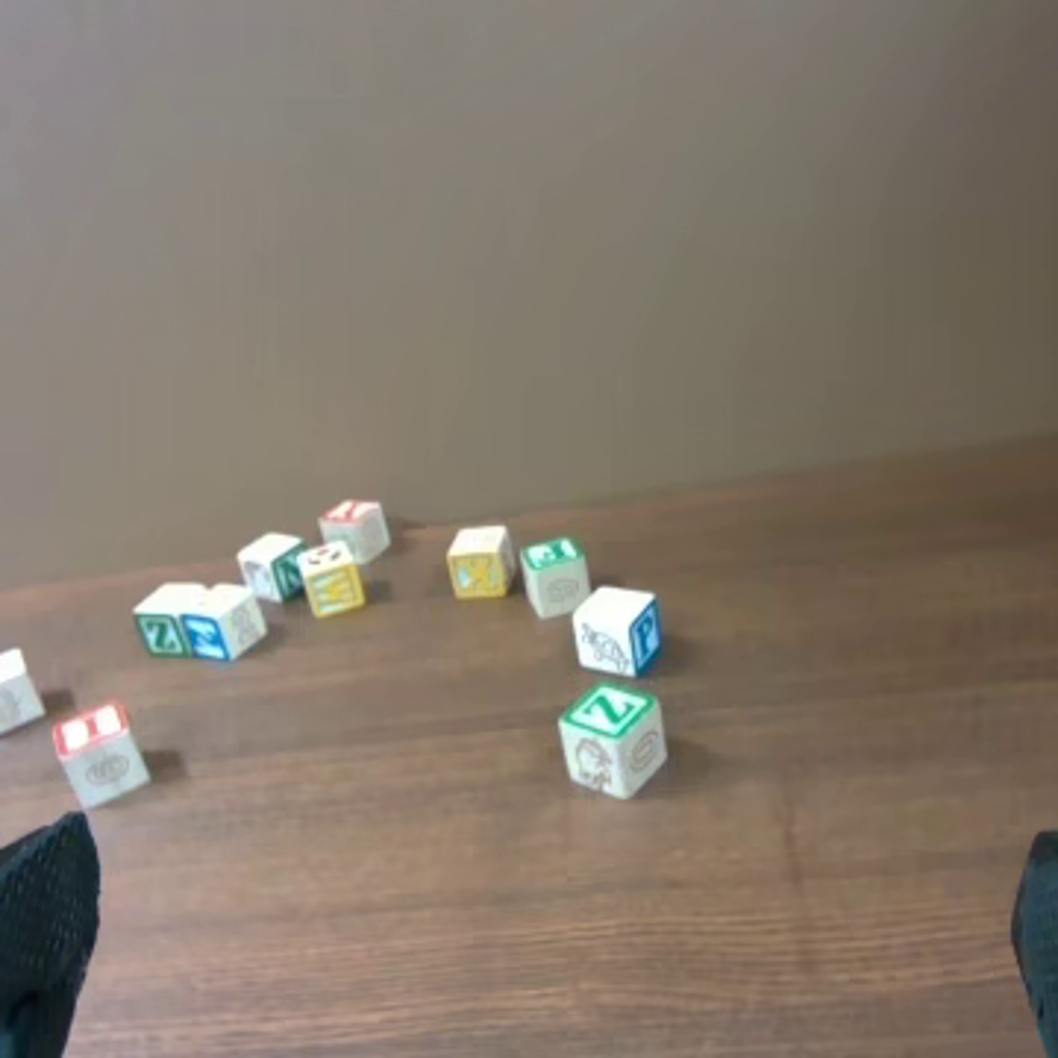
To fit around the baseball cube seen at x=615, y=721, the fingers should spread 4 cm.
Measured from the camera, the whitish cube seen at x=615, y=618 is 44 cm away.
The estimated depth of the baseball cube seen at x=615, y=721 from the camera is 37 cm.
